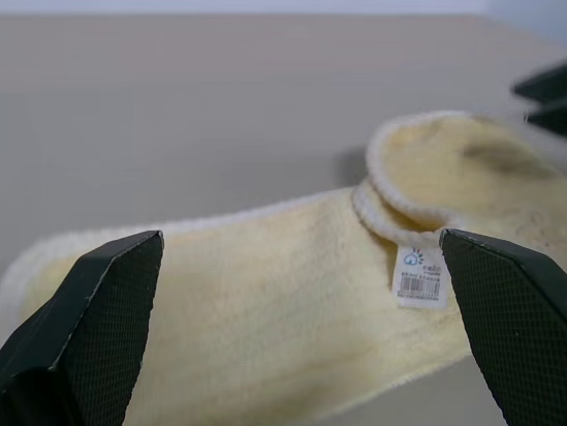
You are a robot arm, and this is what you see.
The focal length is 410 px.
How far into the scene is the small white tag located at <419, 276>, counting from the camera? No need to be exact.
Answer:
About 8 inches
How far into the scene is pixel <433, 269>, counting from the camera? No need to be exact.
Answer:
About 8 inches
How far into the scene is pixel <423, 379>, counting from the camera? No need to be exact.
Answer:
About 7 inches
How far into the scene is pixel <34, 252>, counting from the camera? No need to be exact.
Answer:
About 7 inches
How far into the scene is pixel <307, 373>, counting from the camera? No need to be exact.
Answer:
About 7 inches
